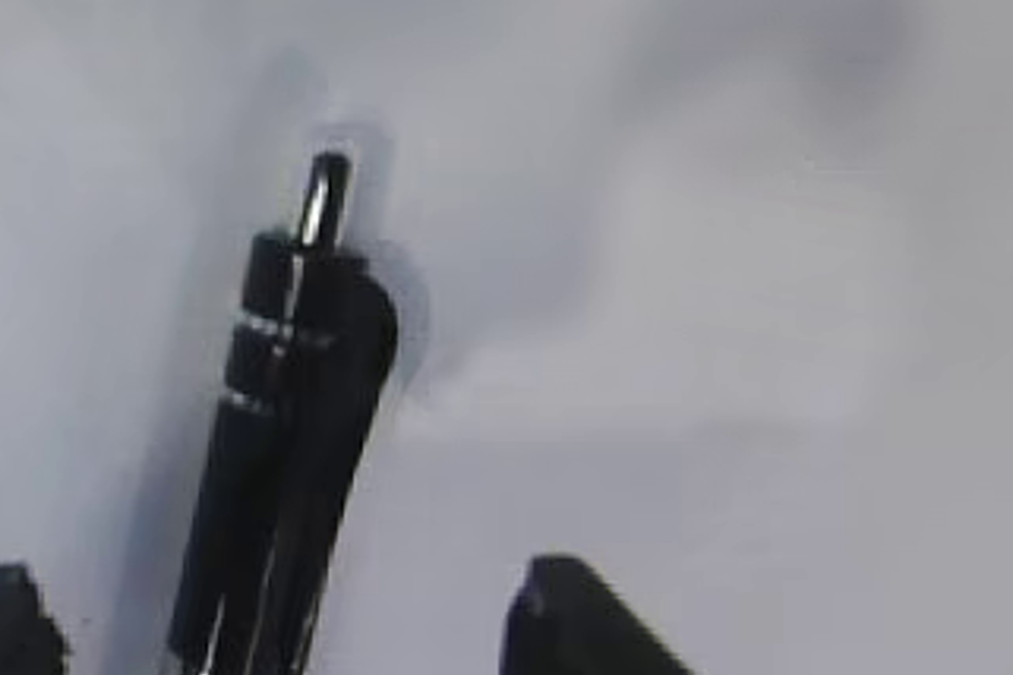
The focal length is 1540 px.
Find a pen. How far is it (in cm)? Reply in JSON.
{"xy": [254, 629], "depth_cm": 15.5}
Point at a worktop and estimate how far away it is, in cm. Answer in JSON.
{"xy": [907, 373], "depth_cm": 16.8}
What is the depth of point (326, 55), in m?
0.15
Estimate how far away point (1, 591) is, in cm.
11.1
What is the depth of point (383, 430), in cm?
16.1
